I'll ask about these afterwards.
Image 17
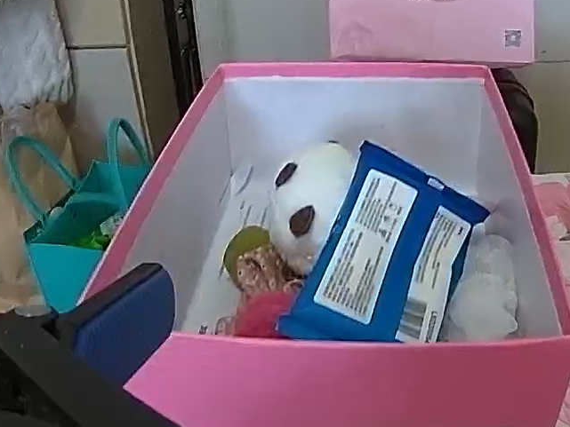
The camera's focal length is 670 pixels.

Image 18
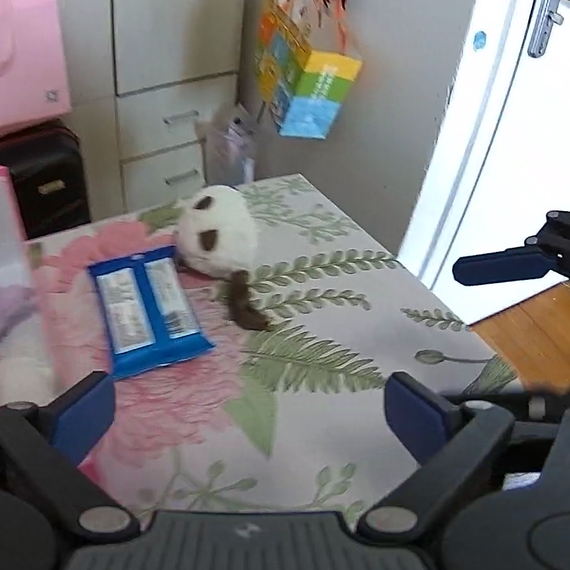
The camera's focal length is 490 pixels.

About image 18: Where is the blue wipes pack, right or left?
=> left
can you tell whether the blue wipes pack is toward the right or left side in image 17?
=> right
